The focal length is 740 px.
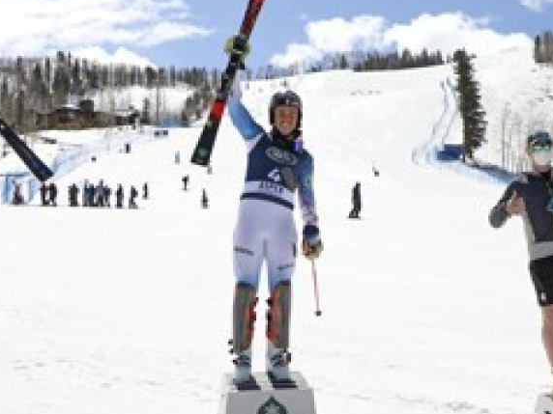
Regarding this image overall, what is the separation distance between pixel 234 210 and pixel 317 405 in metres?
31.7

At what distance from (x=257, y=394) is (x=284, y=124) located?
2.04m

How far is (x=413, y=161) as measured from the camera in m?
69.3

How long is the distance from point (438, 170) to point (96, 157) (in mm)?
30179

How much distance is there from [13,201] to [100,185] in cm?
500

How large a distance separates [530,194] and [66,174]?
55.8 m

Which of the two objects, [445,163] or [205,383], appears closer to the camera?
[205,383]

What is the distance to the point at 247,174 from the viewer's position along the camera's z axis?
18.2 ft

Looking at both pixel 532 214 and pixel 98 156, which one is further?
pixel 98 156

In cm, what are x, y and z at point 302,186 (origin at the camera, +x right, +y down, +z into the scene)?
(19, -16, 571)

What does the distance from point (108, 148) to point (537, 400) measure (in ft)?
239

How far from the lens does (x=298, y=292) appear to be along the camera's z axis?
12506 mm

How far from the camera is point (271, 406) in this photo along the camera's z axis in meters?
4.90

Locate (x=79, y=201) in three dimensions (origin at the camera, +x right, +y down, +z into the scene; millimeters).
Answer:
(-13048, -392, 49001)

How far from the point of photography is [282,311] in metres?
5.48

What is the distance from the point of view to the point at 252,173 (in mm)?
5600

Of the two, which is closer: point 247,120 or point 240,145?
point 247,120

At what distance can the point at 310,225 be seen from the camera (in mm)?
5699

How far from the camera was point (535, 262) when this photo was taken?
5.85m

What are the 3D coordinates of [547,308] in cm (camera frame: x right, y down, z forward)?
(205, 77, 571)

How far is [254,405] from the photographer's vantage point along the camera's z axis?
16.0 ft
